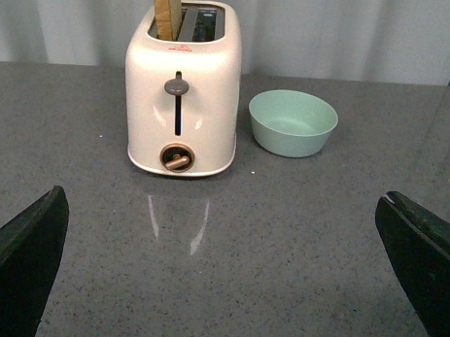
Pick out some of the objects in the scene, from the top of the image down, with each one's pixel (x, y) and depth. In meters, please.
cream toaster: [183, 93], 0.380 m
mint green bowl: [287, 123], 0.583 m

